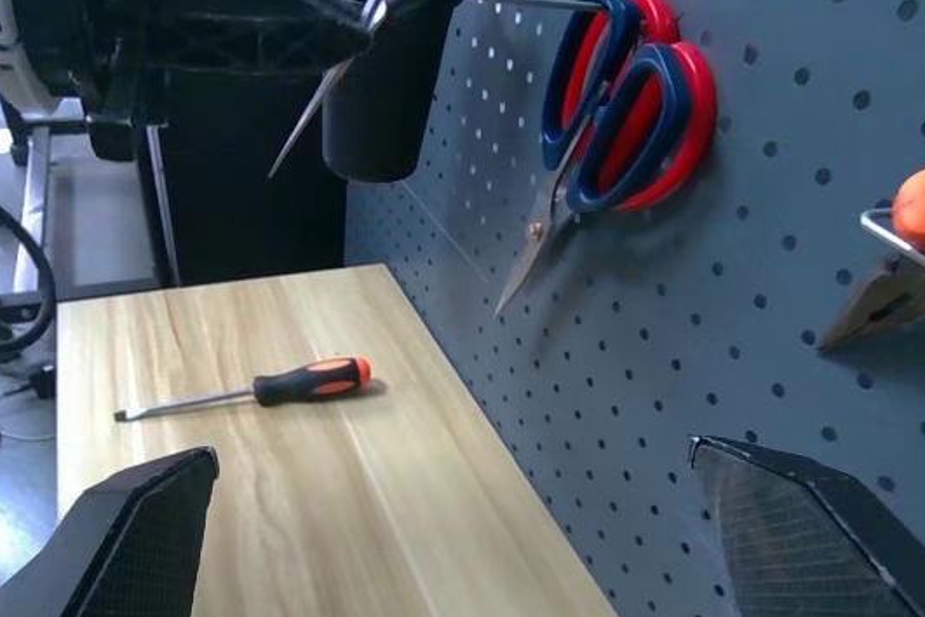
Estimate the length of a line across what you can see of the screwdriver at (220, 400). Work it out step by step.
Real span: about 18.3 cm
Edge pixels: (116, 421), (370, 370)
Span in pixels = sqrt((370 - 116)^2 + (421 - 370)^2) = 259 px
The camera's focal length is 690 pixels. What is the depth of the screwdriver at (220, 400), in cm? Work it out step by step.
Distance = focal length * real span / span in pixels = 690 * 18.3 / 259 = 48.8 cm
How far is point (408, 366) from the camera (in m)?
0.538
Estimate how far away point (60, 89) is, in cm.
23.3
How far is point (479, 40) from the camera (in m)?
0.413
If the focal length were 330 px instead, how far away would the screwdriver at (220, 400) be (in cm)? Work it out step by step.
Distance = focal length * real span / span in pixels = 330 * 18.3 / 259 = 23.3 cm
